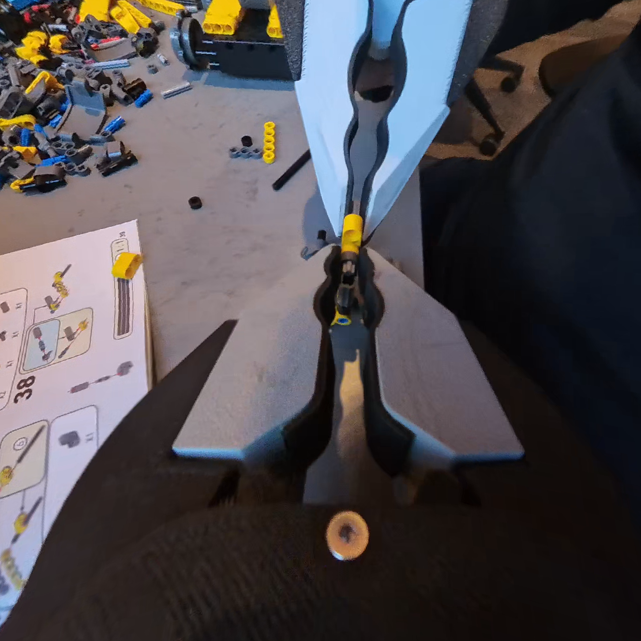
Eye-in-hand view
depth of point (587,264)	128 millimeters
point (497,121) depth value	1074 millimeters
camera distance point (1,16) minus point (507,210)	130 millimeters
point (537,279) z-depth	148 millimeters
